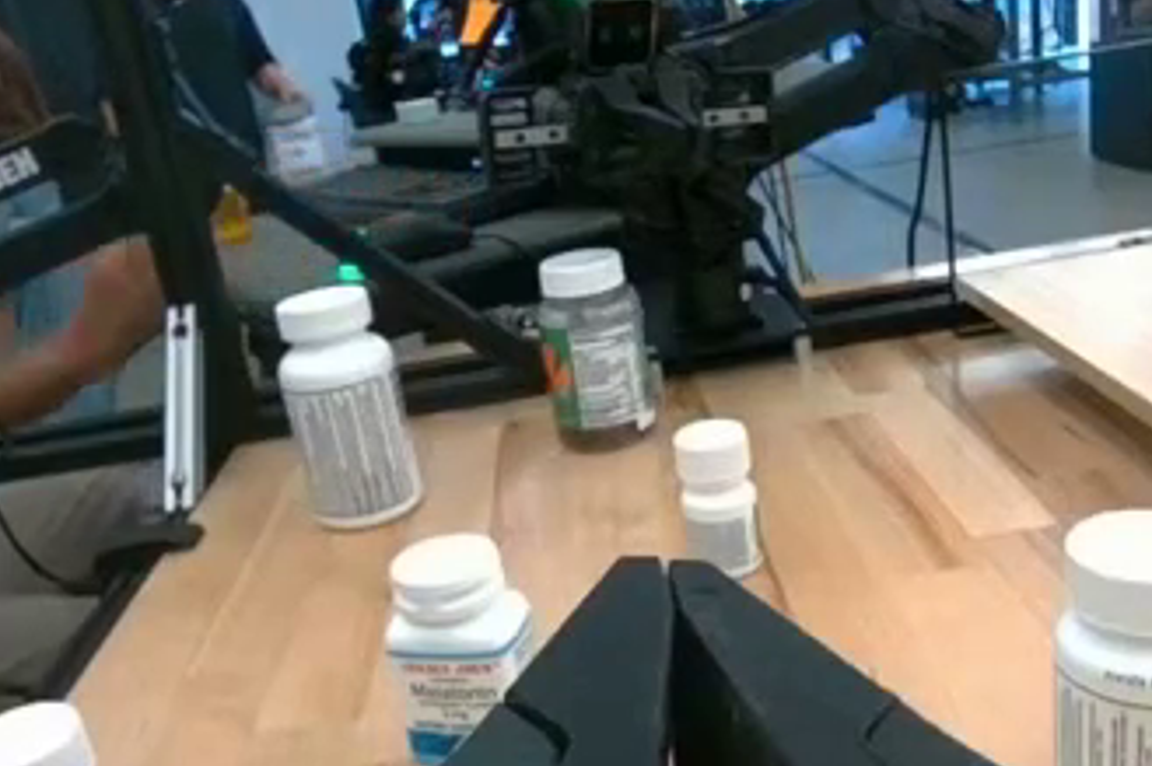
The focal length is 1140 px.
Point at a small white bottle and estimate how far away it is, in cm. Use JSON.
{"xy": [460, 627], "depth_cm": 38.9}
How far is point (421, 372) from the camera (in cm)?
86.0
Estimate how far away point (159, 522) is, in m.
0.699
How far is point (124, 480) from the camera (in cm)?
81.1
